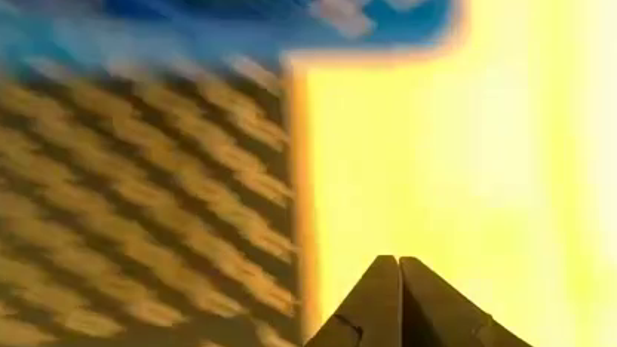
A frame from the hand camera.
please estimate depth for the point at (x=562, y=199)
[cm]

Around 33.5cm.

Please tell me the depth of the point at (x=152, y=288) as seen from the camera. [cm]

Close to 26.1cm.

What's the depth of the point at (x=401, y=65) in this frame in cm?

Looks like 30.3cm.

